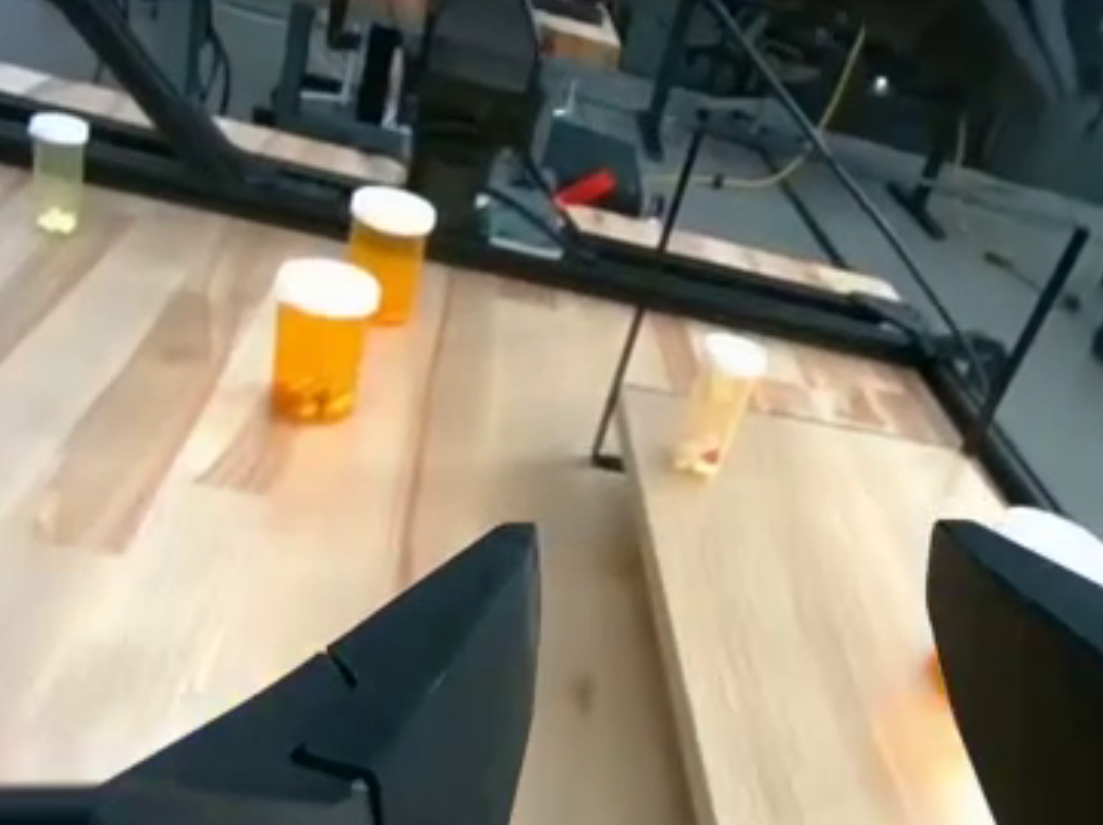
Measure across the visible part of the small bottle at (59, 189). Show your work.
True span ≈ 6.5 cm
Opposite edges: (59, 114), (59, 233)
Span in the image = 233 − 114 = 119 px
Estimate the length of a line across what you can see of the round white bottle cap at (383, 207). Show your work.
True span ≈ 4.6 cm
Opposite edges: (351, 197), (432, 224)
Span in the image = √((432 − 351)² + (224 − 197)²) = 85 px
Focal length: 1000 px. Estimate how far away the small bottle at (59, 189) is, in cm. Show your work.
Distance from the camera = focal length × true span / span in the image = 1000 × 6.5 / 119 = 54.6 cm
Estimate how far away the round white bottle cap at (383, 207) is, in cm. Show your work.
Distance from the camera = focal length × true span / span in the image = 1000 × 4.6 / 85 = 54.1 cm
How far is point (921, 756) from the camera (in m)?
0.328
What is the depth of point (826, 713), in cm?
33.3
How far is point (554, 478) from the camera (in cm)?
48.8
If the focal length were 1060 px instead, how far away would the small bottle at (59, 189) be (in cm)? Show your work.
Distance from the camera = focal length × true span / span in the image = 1060 × 6.5 / 119 = 57.9 cm
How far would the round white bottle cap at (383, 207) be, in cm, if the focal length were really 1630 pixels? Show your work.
Distance from the camera = focal length × true span / span in the image = 1630 × 4.6 / 85 = 88.2 cm
